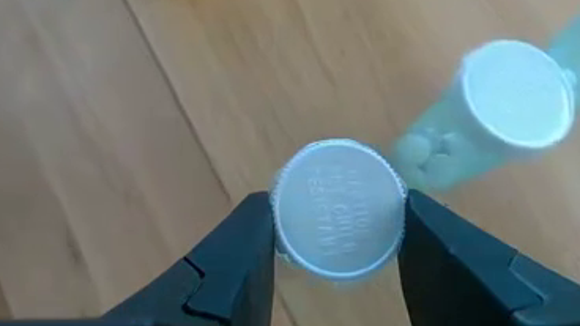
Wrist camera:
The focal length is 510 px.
- true distance the medicine bottle at (x=339, y=207) to the surface at (x=68, y=279): 24 cm
- depth order the medicine bottle at (x=339, y=207) vs the surface at (x=358, y=81) - farther: The surface at (x=358, y=81)
- estimated depth of the surface at (x=320, y=84): 18 cm
- depth order the surface at (x=68, y=186) vs the surface at (x=276, y=32) - farther: The surface at (x=68, y=186)
